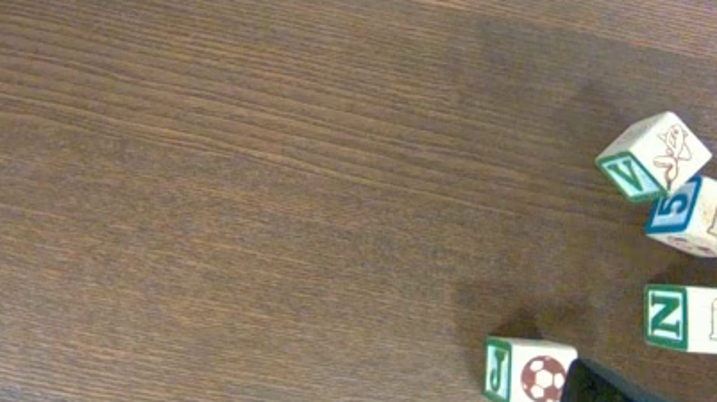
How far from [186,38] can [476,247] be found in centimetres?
18.5

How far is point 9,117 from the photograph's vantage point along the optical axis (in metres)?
0.271

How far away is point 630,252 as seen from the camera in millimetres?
323

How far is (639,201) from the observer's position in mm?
319

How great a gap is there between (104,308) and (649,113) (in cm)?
30.4

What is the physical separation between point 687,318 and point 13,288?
1.047ft

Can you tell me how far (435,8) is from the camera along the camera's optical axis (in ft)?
1.052

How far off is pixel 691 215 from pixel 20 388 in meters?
0.329

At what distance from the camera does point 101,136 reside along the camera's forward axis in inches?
10.98

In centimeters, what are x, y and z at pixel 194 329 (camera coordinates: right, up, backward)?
(-8.0, -6.3, -27.6)

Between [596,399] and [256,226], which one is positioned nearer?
[596,399]

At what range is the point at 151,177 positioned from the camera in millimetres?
281

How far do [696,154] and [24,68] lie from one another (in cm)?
33.6

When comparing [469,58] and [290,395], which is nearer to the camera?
[290,395]

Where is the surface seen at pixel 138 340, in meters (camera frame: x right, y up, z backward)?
(-0.107, -0.068, -0.271)

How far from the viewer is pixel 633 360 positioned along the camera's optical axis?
315mm

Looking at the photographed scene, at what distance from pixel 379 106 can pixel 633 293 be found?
0.163 m

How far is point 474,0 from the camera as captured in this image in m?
0.325

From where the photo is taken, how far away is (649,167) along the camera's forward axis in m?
0.296

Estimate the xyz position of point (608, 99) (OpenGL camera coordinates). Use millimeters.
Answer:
(133, 55, -332)

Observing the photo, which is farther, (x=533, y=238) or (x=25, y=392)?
(x=533, y=238)

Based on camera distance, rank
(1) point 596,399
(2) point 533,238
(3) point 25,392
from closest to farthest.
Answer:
(1) point 596,399, (3) point 25,392, (2) point 533,238

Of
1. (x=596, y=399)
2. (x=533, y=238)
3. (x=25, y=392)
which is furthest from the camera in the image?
(x=533, y=238)
